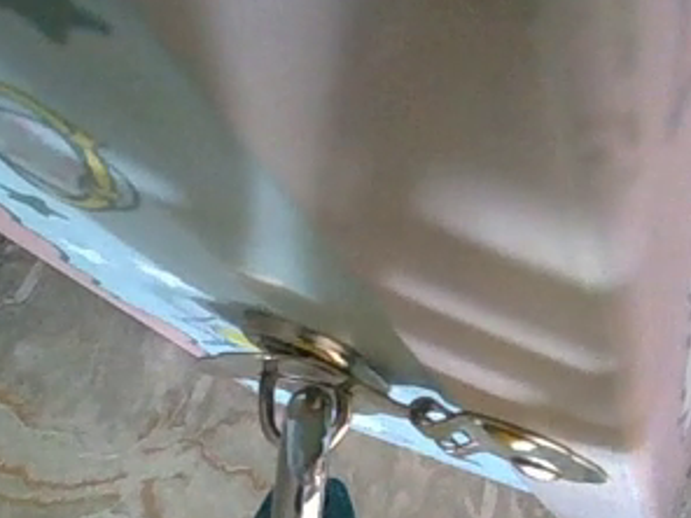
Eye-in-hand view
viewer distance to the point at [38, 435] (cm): 12.2
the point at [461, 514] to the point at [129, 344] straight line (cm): 24.0
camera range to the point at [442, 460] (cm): 30.5
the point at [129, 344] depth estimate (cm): 13.5
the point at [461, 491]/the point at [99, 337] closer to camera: point at [99, 337]
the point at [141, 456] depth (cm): 14.5
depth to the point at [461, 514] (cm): 34.7
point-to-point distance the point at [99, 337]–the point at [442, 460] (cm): 19.7
